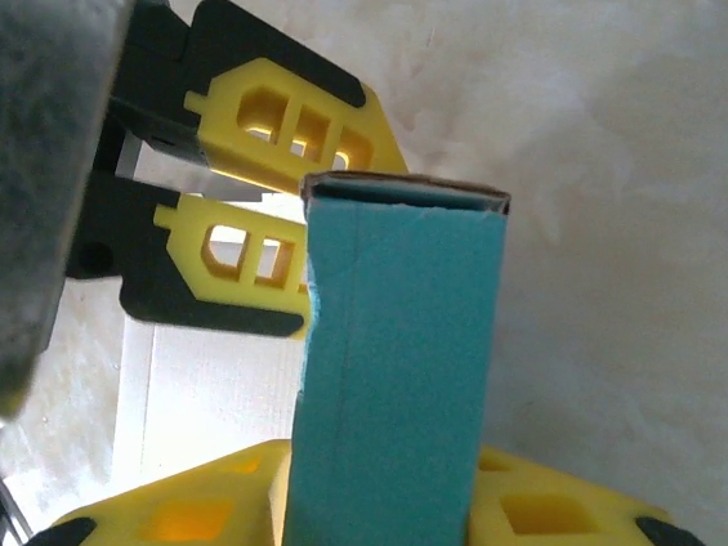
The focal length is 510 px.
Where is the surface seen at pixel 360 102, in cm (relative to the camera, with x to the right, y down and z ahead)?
(-0.1, -4.0, 11.7)

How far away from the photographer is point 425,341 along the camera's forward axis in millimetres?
65

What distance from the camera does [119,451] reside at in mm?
311

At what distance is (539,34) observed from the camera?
170 mm

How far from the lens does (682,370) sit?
149 millimetres

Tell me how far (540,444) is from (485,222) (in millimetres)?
132

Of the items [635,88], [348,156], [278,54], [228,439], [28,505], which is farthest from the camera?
[28,505]

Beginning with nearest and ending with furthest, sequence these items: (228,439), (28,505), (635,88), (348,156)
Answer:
(348,156) → (635,88) → (228,439) → (28,505)

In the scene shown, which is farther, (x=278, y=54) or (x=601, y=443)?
(x=601, y=443)

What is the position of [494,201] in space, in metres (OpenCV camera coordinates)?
(0.017, -0.009, 0.066)

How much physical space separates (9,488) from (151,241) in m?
0.43

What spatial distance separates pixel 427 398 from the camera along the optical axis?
0.214 feet

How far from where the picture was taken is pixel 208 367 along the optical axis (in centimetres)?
26.4

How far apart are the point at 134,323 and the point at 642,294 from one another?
26.7cm

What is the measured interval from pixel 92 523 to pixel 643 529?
6.8 cm

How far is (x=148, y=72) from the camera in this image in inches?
3.59

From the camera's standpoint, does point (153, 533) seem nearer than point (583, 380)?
Yes

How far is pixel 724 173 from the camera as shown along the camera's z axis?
0.466ft

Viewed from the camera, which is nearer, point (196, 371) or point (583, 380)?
point (583, 380)

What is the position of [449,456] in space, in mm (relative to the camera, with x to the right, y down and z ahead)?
(11, 23, 65)

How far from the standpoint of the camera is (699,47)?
0.14 meters

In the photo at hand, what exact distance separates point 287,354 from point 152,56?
0.532 ft

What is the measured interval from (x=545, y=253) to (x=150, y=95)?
129 mm
